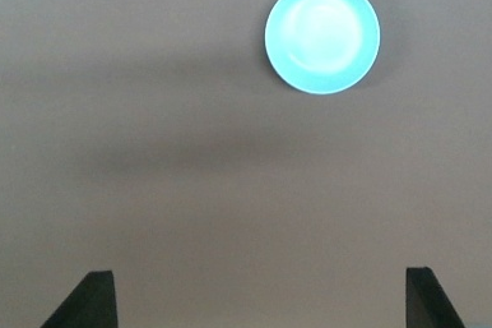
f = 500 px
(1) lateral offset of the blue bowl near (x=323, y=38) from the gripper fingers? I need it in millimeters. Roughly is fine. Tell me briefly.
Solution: 48 mm to the right or so.
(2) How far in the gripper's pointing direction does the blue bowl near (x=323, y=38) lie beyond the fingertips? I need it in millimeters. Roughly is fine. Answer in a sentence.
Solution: I'd say 409 mm.
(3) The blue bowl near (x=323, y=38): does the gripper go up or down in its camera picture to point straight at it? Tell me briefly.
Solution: Up, in its own frame.
